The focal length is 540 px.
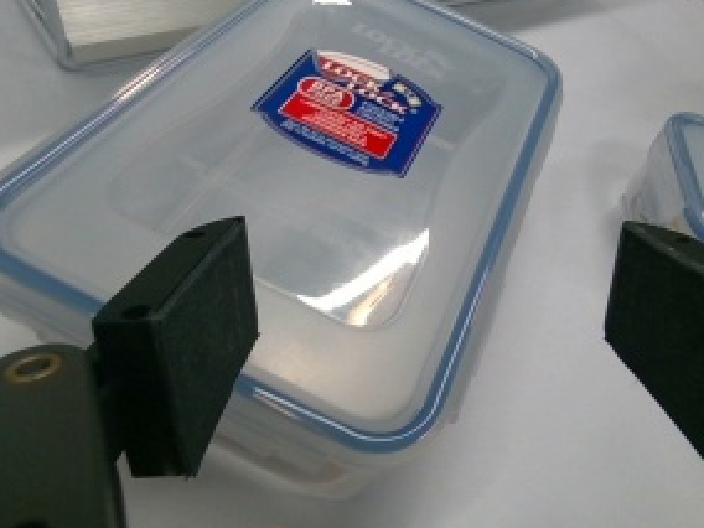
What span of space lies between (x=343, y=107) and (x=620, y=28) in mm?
337

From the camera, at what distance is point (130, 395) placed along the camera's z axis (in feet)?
0.25

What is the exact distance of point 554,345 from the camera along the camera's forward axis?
21.9 cm

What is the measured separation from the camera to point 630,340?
0.310 ft

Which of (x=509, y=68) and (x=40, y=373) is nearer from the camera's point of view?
(x=40, y=373)

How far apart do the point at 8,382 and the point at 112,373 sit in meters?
0.01

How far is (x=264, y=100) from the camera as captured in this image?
0.18 meters

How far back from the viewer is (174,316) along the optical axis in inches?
2.97

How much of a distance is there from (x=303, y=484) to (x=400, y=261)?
76mm

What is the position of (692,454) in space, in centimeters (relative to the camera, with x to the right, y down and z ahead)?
(13.5, 7.6, 20.1)

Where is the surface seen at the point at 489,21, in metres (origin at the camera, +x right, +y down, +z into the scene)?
(0.097, -0.171, 0.372)

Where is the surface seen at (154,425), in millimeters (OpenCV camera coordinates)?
(-27, 22, 76)

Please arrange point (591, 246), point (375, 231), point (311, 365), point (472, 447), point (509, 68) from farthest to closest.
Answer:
point (591, 246)
point (509, 68)
point (472, 447)
point (375, 231)
point (311, 365)

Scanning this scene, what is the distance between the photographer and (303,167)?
0.552ft

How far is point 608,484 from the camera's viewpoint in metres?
0.19

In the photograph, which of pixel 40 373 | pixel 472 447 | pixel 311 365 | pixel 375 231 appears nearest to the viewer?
pixel 40 373

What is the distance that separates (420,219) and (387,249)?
0.02 m

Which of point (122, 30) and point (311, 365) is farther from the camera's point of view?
point (122, 30)

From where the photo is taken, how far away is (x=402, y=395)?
130 mm

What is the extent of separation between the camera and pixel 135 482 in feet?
0.53

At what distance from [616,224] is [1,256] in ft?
0.86

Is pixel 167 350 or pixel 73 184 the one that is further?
pixel 73 184

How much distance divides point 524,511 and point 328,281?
0.11m
